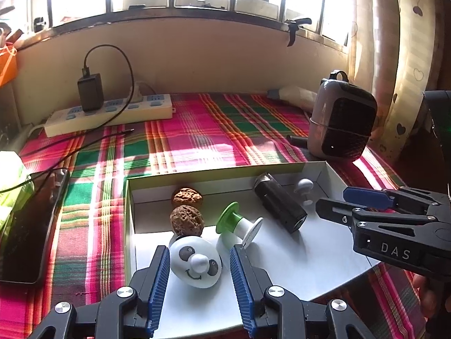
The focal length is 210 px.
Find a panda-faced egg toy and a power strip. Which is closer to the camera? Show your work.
Panda-faced egg toy: pixel (196, 263), depth: about 15.1 cm
Power strip: pixel (154, 107), depth: about 35.0 cm
Compare the depths: 15.1 < 35.0
Answer: panda-faced egg toy
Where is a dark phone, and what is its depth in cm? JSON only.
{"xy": [27, 234], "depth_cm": 17.6}
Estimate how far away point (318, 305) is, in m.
0.07
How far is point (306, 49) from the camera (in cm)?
43.0
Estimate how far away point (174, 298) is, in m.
0.15
